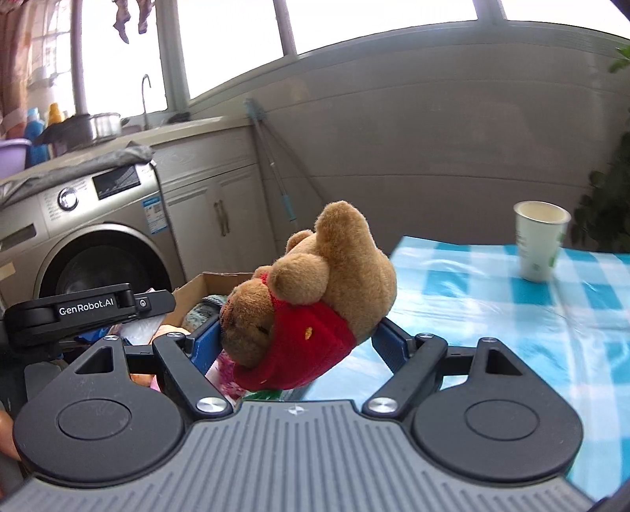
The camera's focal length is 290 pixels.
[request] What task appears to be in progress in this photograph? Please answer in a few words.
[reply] Picking up a stuffed toy
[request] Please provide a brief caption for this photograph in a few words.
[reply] Gripper holding a teddy bear
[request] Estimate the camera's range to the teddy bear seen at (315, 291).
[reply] 10.0cm or so.
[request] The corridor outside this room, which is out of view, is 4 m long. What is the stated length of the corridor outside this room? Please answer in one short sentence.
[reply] The corridor is stated to be 4 m long.
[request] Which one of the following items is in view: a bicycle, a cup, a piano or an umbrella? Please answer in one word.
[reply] Cup
